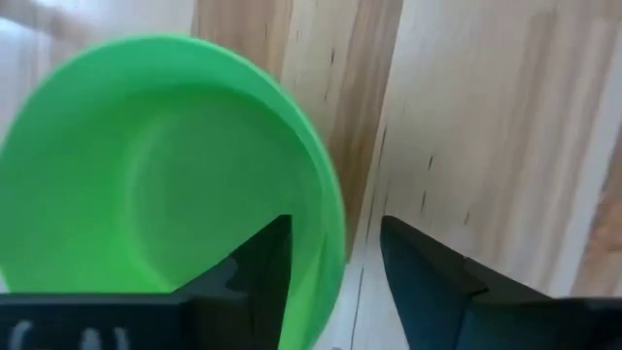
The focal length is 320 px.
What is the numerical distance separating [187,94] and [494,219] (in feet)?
0.471

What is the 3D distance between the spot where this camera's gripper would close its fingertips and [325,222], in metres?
0.027

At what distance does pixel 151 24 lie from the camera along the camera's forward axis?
0.486 ft

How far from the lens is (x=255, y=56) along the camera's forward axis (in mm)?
143

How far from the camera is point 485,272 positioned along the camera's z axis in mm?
68

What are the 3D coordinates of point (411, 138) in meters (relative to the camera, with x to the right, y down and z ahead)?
(0.042, -0.017, 0.136)

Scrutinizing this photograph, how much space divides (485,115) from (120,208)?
0.171m

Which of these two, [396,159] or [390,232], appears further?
[396,159]

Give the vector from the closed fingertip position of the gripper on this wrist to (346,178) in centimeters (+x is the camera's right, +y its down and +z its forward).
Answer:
(0.5, -1.9, 3.1)

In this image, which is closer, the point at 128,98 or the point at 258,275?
the point at 258,275

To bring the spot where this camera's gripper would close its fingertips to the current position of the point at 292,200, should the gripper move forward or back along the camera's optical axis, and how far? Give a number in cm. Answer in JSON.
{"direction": "forward", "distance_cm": 3.2}

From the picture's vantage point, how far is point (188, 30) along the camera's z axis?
14.6 cm

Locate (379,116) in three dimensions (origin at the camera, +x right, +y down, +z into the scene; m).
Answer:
(0.029, -0.027, 0.137)

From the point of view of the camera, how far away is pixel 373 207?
0.461 feet

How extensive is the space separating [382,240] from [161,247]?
0.361 feet

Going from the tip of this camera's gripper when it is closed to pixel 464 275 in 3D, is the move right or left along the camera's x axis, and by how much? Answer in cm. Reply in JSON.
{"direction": "right", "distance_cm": 2.2}

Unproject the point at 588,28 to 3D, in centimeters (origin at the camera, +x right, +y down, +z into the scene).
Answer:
(10.9, -5.9, 12.4)

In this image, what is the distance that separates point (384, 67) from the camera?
0.136 meters

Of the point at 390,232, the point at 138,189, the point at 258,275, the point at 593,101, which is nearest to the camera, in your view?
the point at 258,275

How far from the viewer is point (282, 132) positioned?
0.139m

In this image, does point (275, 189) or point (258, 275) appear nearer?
point (258, 275)

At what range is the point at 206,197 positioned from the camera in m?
0.148

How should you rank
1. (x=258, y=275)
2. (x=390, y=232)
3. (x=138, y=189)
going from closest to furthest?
(x=258, y=275), (x=390, y=232), (x=138, y=189)

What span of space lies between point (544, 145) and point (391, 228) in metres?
0.085

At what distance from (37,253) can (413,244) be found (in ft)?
0.458

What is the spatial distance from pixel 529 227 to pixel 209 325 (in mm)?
141

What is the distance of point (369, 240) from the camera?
0.465 feet
